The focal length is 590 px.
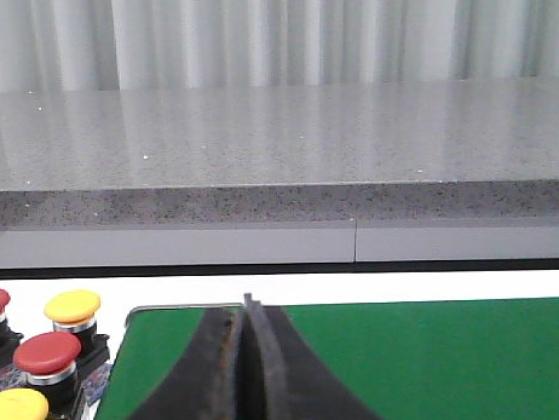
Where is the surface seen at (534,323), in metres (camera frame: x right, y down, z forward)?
(0.158, 0.071, 0.387)

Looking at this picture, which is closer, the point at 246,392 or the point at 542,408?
the point at 246,392

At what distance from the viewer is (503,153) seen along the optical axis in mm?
664

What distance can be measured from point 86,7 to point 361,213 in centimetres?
66.1

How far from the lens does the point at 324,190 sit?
0.58 metres

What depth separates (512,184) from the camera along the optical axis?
0.58 m

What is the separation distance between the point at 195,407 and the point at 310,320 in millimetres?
321

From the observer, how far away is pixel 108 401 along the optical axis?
0.31m

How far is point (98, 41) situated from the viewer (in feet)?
3.34

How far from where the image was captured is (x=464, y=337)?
0.37 m

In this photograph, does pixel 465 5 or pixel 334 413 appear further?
pixel 465 5

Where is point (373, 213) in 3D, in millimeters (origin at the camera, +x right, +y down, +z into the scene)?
(91, 4, 591)

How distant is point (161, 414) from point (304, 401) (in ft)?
0.06

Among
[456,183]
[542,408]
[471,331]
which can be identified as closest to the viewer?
[542,408]

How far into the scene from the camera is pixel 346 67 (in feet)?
3.34

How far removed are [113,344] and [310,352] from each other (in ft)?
1.42

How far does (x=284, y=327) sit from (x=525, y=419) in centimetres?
24.9

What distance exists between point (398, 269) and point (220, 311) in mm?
528

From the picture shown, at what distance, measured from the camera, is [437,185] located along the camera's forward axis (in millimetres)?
579

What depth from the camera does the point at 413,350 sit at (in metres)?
0.36

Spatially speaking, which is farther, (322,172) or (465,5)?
(465,5)

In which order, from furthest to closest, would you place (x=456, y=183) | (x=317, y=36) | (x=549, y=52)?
(x=549, y=52), (x=317, y=36), (x=456, y=183)

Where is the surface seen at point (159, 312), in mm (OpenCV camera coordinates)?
(-81, 69, 398)
